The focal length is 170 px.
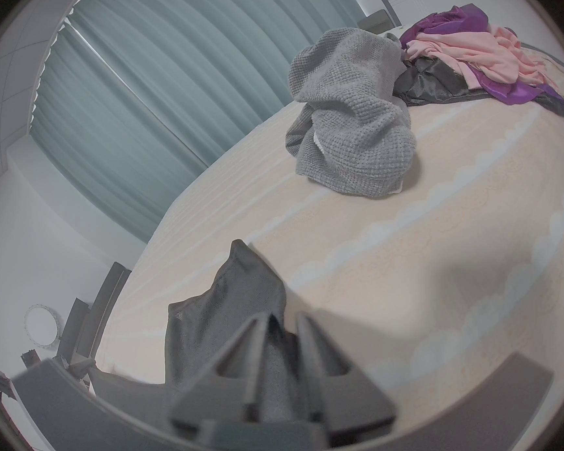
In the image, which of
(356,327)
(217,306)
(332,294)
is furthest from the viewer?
(217,306)

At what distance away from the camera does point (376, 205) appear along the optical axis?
0.121 m

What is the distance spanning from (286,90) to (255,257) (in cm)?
133.2

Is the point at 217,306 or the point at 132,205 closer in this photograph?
the point at 217,306

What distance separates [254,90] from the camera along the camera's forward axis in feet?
3.348

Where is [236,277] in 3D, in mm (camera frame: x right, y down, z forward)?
(-47, 54, 168)

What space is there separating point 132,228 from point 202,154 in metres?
1.602

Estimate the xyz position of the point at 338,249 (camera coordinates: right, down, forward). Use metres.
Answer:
(0.041, 0.018, 0.119)

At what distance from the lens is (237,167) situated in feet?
1.643

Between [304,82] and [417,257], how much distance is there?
7.76 inches

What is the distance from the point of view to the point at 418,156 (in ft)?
0.397

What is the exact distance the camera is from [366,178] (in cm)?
10.6

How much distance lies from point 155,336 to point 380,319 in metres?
0.310

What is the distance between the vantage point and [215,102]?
105.4 cm

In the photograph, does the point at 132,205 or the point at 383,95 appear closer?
the point at 383,95

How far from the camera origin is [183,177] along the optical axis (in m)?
1.471

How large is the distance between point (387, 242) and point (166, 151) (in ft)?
5.817

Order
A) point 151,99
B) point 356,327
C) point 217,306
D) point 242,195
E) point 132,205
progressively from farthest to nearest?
point 132,205
point 151,99
point 242,195
point 217,306
point 356,327

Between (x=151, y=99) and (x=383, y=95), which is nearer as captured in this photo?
(x=383, y=95)

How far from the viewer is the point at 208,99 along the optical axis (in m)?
1.034

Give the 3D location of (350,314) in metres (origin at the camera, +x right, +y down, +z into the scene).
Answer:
(0.040, 0.051, 0.087)

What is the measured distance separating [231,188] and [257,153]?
0.484 ft

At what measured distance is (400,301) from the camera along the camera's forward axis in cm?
7.5
